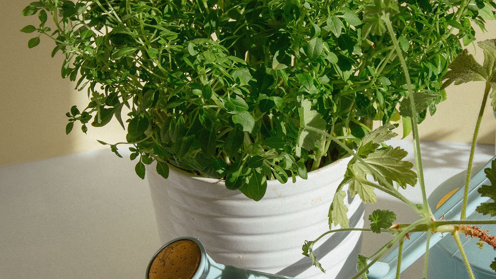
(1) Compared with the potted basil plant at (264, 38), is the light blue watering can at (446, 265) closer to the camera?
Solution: no
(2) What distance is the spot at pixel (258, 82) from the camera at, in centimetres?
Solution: roughly 70.1 centimetres
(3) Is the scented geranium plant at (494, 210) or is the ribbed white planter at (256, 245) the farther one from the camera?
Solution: the ribbed white planter
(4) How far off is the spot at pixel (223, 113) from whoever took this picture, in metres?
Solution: roughly 0.703 metres
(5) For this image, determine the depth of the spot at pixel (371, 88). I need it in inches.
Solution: roughly 28.6 inches
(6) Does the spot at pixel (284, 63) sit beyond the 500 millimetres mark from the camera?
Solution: yes
